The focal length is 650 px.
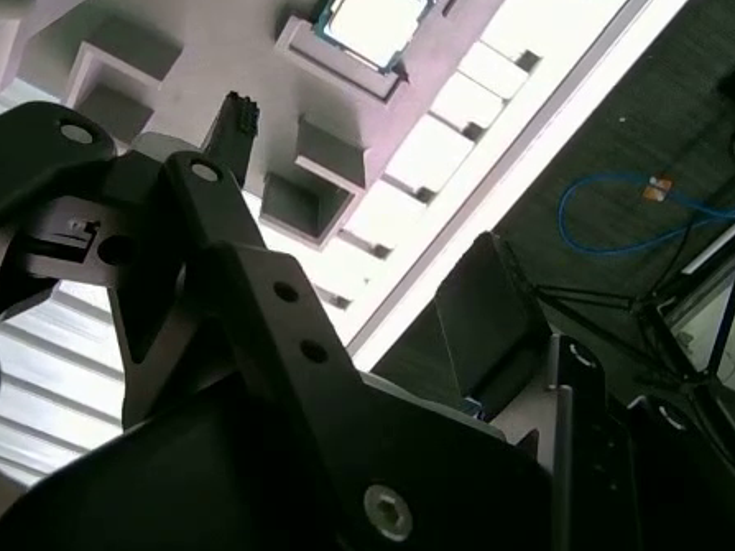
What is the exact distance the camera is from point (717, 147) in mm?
1267

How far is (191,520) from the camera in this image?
65mm

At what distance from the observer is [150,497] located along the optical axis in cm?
6.4

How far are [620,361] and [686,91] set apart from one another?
0.65m

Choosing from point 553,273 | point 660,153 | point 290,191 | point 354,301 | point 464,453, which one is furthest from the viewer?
point 553,273

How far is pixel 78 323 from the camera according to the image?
37.0 centimetres

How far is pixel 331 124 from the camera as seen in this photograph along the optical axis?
0.980 feet

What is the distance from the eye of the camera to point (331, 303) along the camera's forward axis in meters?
0.37

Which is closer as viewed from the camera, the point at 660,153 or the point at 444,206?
the point at 444,206

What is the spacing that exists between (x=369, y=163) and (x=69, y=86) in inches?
5.42

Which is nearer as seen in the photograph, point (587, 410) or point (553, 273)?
point (587, 410)

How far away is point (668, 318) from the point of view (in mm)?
1382

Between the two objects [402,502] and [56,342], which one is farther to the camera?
[56,342]

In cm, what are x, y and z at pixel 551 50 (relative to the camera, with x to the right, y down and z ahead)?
(8.2, -10.0, 29.1)

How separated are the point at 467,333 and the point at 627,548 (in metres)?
0.07

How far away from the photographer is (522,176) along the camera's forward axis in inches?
12.85

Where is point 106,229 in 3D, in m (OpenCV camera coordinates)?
(-0.043, -0.007, 0.103)

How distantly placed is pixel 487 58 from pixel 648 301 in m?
1.14

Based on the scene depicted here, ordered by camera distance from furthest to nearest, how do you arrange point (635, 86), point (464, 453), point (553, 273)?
point (553, 273) > point (635, 86) > point (464, 453)

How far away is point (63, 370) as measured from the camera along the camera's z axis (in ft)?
1.28

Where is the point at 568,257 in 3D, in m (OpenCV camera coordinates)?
(0.420, -0.040, 1.411)

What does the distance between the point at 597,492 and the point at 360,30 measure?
21.7 cm

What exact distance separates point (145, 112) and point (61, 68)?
0.04 meters
